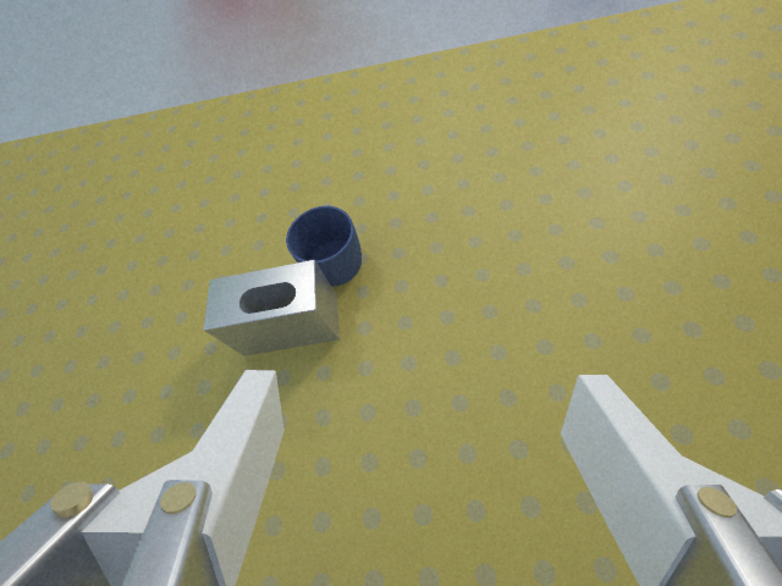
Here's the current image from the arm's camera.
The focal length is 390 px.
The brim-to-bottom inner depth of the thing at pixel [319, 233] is 36 millimeters.
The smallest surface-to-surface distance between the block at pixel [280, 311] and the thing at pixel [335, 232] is 4 millimeters.
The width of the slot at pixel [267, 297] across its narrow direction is 18 millimeters.
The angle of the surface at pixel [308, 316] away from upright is 2°.
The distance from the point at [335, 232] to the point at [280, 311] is 94 millimeters.
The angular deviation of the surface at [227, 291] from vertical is 90°.
